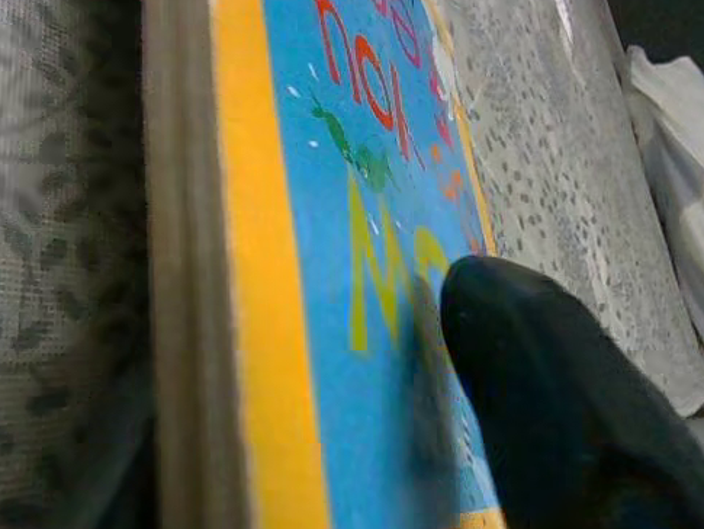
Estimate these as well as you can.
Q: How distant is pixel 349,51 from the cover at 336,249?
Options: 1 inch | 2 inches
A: 2 inches
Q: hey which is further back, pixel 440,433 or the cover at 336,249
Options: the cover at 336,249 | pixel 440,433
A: pixel 440,433
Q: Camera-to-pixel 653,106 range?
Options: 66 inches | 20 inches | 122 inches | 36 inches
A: 36 inches
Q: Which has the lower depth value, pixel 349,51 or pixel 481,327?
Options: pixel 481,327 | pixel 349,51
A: pixel 481,327
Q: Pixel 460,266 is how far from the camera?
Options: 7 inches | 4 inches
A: 4 inches
